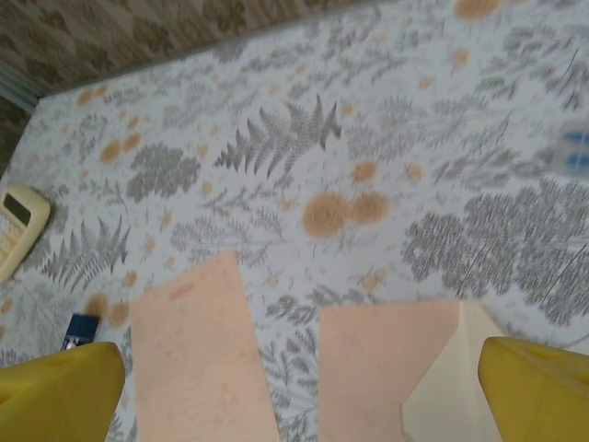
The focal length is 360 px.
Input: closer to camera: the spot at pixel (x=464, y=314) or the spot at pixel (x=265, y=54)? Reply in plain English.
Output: Of the spot at pixel (x=265, y=54) and the spot at pixel (x=464, y=314), the one nearer the lens is the spot at pixel (x=464, y=314).
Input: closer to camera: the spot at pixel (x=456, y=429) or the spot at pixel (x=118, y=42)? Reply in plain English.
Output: Of the spot at pixel (x=118, y=42) and the spot at pixel (x=456, y=429), the one nearer the lens is the spot at pixel (x=456, y=429).
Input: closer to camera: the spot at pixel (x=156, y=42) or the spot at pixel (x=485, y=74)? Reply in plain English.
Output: Of the spot at pixel (x=485, y=74) and the spot at pixel (x=156, y=42), the one nearer the lens is the spot at pixel (x=485, y=74).
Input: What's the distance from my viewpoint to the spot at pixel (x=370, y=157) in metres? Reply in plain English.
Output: Measured from the camera, the spot at pixel (x=370, y=157) is 0.34 m away.
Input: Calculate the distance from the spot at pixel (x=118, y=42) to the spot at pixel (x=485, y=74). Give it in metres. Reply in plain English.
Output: Measured in 3D, the distance from the spot at pixel (x=118, y=42) to the spot at pixel (x=485, y=74) is 0.57 m.
